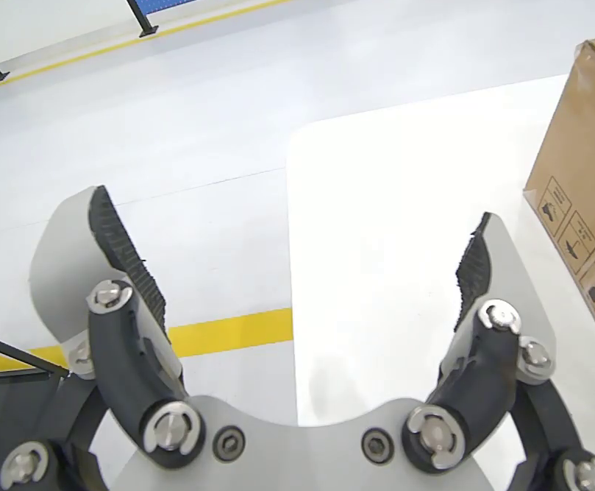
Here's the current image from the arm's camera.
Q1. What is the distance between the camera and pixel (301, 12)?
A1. 2.12 metres

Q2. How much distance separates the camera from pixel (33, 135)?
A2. 1.94 metres

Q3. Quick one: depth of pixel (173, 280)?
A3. 1.22 metres

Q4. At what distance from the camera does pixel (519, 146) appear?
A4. 0.39 metres

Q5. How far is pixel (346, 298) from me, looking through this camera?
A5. 0.34 metres

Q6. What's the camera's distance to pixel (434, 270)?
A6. 0.33 metres

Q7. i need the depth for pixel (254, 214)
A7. 1.31 metres

